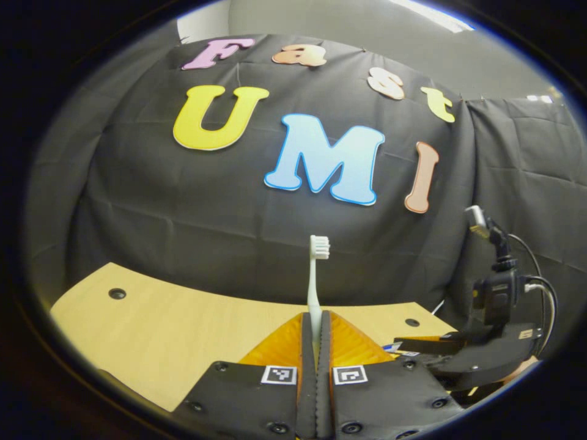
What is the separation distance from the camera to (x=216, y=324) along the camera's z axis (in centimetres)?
38.6

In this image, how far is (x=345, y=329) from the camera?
10.2cm

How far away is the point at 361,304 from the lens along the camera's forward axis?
69.6 centimetres

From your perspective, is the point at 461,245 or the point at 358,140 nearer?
the point at 358,140

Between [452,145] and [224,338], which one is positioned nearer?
[224,338]

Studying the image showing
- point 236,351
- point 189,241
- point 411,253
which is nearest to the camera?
point 236,351

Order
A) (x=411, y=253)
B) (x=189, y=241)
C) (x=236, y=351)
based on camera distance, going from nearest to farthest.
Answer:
(x=236, y=351), (x=189, y=241), (x=411, y=253)

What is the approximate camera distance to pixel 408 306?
2.059ft

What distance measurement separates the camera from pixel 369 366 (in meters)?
0.056

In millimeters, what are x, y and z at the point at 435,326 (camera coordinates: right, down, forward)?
(480, 424, 445)

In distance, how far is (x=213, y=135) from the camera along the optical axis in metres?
0.620

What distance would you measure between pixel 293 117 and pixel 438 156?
0.685 meters

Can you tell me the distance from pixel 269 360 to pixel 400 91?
1159 millimetres

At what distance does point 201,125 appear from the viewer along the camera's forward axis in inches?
24.11

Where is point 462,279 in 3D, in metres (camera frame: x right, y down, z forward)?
(0.822, 0.335, 0.652)

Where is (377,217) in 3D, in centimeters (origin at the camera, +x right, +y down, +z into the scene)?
(31.0, -1.3, 67.6)

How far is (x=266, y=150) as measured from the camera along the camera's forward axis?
0.635 meters

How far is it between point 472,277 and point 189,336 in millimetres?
1111

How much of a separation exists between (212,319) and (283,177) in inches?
21.04

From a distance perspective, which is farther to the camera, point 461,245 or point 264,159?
point 461,245

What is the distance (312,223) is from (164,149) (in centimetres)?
65.1

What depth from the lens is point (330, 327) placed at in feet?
0.348

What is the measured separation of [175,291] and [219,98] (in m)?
0.802
